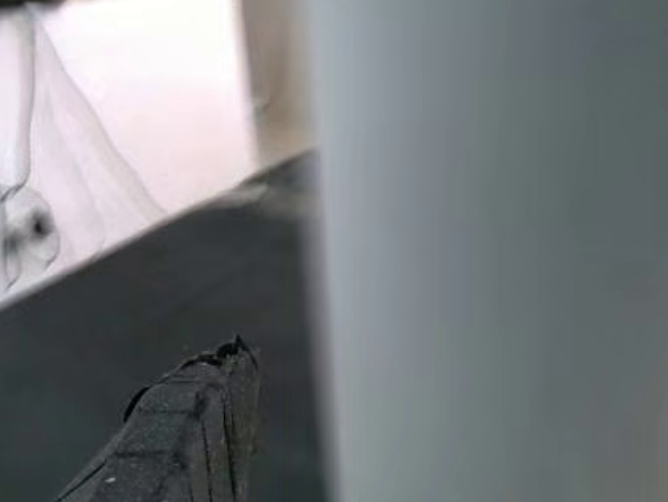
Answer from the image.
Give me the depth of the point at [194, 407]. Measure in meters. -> Roughly 0.08 meters from the viewpoint.
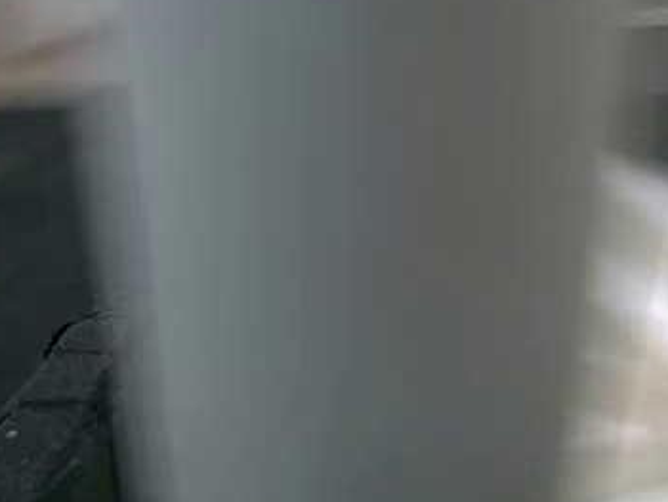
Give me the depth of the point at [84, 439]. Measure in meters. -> Roughly 0.07 meters from the viewpoint.
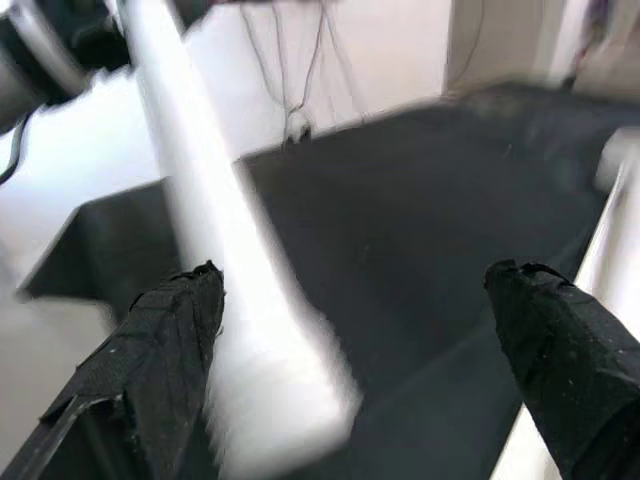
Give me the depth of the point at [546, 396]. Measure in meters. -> Roughly 0.08 meters from the viewpoint.
